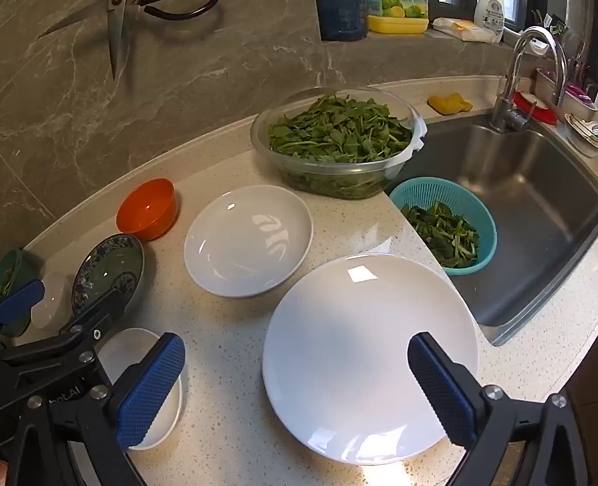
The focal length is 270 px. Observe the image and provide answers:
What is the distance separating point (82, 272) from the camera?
1.022 ft

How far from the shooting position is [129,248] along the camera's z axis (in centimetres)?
33.8

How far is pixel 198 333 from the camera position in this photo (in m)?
0.290

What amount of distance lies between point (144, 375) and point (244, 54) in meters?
0.432

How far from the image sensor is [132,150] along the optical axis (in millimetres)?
379

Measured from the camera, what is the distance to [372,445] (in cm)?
18.7

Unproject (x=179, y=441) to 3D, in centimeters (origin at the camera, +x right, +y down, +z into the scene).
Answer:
(-13.2, 21.5, 21.7)

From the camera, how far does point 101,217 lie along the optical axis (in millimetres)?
424

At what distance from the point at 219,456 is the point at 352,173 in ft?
1.110

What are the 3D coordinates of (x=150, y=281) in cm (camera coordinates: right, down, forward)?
(-20.9, 5.2, 34.0)

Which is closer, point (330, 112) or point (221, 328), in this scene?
point (221, 328)

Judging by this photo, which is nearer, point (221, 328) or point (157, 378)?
point (157, 378)

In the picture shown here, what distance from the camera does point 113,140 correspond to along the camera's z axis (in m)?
0.347

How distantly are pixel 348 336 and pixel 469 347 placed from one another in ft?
0.425

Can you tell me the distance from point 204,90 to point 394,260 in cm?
37.1

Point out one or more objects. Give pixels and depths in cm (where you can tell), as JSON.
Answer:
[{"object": "steel sink", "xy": [538, 225]}, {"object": "teal colander", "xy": [449, 225], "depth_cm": 55.4}]

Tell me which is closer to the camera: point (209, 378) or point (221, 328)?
point (209, 378)

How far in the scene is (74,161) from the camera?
0.332 m
